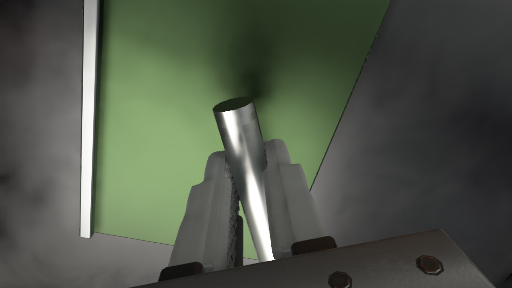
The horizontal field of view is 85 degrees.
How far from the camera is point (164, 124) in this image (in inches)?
8.24

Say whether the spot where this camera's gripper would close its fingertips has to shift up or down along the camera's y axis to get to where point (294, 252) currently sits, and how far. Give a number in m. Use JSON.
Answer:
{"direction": "down", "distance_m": 0.017}

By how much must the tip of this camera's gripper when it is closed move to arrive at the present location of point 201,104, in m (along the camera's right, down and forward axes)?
(-0.037, -0.042, 0.051)

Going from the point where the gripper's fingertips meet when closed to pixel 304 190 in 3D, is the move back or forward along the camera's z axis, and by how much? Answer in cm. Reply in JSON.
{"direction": "back", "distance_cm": 5.2}

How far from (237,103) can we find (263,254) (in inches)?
3.54

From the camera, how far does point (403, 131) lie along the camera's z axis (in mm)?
244

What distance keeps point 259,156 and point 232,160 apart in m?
0.013

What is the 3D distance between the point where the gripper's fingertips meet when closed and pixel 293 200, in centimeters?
5.9

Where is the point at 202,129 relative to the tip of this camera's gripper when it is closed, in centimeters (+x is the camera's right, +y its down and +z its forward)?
(-3.8, -2.4, 5.9)

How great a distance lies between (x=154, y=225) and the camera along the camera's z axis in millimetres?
250

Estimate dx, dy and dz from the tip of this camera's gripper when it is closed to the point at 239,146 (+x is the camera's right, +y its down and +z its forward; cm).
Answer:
(-0.5, -1.2, -2.2)

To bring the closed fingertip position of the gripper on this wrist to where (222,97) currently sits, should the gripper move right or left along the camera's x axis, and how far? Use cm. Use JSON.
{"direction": "left", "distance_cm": 2.2}

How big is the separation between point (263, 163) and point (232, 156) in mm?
16

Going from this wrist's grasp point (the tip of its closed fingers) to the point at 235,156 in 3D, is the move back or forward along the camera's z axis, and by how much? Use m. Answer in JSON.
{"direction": "back", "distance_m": 0.019}

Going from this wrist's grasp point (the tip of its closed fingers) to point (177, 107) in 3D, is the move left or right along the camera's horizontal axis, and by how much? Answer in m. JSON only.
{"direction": "left", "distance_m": 0.055}

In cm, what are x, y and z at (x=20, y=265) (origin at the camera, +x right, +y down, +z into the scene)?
(-24.8, 12.8, 29.4)

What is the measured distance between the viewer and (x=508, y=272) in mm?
327

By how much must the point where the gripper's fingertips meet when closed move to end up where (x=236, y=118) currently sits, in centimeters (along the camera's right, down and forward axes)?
(-0.6, -2.4, -2.9)

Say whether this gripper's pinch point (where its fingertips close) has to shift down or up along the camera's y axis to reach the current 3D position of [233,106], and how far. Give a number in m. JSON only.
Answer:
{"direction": "up", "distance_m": 0.030}

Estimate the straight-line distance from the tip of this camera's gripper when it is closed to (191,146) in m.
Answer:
0.081
